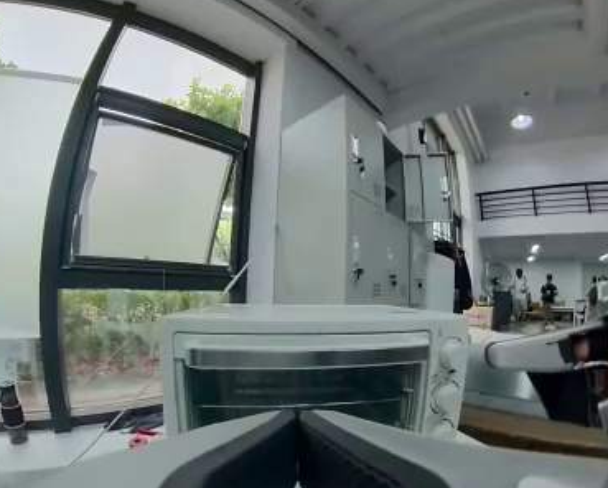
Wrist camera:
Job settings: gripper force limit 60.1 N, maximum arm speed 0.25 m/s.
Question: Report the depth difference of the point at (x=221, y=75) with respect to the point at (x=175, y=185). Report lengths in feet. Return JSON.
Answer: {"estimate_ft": 0.8}

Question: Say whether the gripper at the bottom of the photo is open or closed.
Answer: The gripper is closed, with its two fingertips meeting.

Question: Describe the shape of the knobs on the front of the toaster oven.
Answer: Round

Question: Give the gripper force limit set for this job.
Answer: The gripper force limit is 60.1 N.

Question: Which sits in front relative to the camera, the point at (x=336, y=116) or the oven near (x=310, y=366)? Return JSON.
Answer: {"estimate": "oven near (x=310, y=366)"}

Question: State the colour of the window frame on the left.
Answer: Black or dark grey

